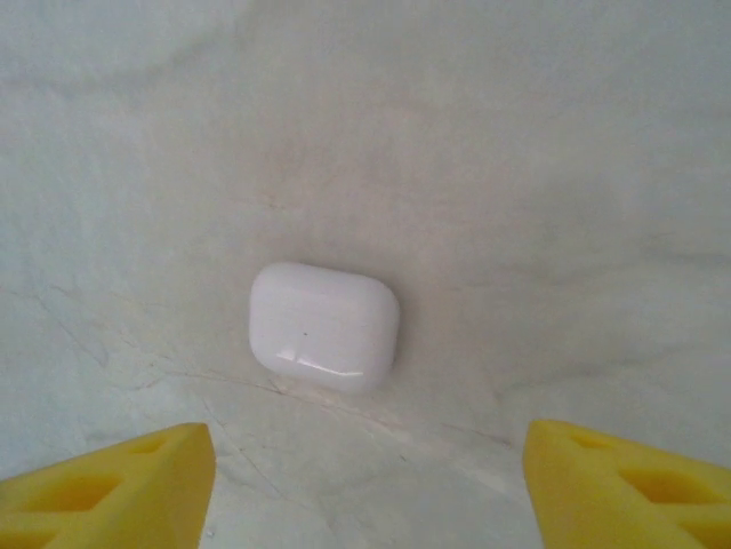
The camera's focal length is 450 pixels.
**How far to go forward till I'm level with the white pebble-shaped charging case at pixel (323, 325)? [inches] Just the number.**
2.8

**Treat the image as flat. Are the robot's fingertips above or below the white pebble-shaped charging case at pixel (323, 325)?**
below

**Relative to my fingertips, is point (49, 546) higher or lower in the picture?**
lower

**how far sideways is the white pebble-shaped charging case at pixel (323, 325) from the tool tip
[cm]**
1.5 left

